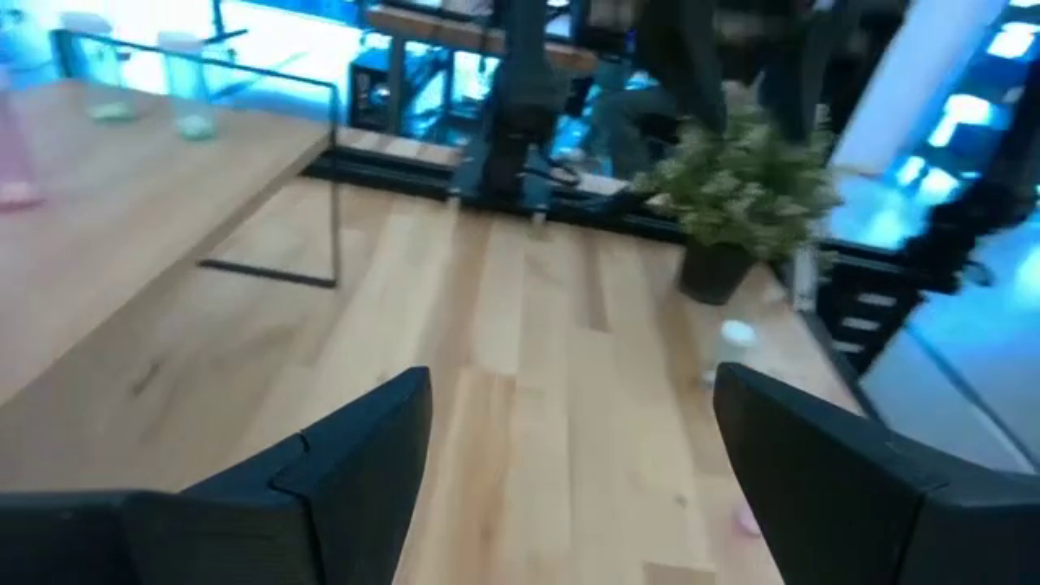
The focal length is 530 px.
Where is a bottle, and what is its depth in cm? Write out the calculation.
Location: (182, 47)
Endpoints: (178, 34), (196, 139)
Size in pixels = √((196 - 178)² + (139 - 34)²) = 107 px
True size ≈ 6.3 cm
Distance = focal length · true size / size in pixels = 530 · 6.3 / 107 = 31.2 cm
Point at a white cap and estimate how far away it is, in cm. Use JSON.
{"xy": [738, 332], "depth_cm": 44.0}
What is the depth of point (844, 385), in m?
0.509
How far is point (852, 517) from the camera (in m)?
0.068
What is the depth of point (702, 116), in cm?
26.7
